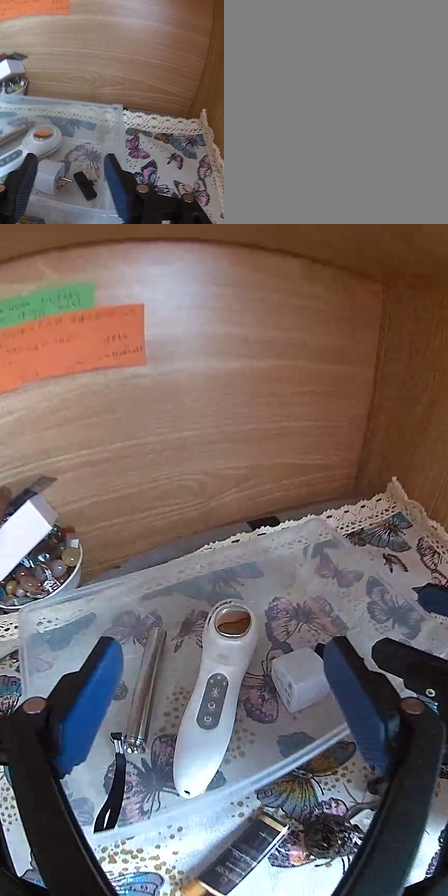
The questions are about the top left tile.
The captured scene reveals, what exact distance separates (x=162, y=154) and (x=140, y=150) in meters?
0.040

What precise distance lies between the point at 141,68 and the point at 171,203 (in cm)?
31.1

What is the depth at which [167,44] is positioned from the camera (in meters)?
0.316

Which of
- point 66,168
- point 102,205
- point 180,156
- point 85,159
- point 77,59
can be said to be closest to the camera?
point 102,205

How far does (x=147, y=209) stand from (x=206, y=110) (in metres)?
0.315

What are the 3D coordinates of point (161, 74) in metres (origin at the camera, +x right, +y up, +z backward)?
(0.117, 0.084, -0.355)

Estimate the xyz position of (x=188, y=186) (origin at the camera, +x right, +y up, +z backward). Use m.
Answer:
(0.132, -0.114, -0.220)

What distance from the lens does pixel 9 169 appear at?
0.562 feet

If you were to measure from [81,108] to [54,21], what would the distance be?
19.7cm

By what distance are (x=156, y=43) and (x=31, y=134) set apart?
0.300m

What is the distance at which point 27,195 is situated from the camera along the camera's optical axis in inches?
2.92

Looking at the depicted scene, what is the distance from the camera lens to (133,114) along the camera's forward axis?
0.324m

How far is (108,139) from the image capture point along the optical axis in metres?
0.281

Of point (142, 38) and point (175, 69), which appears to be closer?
point (142, 38)

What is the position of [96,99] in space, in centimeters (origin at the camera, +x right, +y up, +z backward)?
(-3.8, 3.0, -39.1)

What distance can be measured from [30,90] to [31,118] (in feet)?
0.387

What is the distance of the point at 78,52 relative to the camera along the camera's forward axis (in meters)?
0.331

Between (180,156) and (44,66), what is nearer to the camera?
(180,156)

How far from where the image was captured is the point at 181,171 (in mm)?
243

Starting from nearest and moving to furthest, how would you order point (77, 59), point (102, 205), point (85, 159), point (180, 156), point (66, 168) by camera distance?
point (102, 205), point (66, 168), point (85, 159), point (180, 156), point (77, 59)

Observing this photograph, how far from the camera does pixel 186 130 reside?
0.317m

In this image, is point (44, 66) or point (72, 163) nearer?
point (72, 163)

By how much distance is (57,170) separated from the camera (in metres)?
0.171
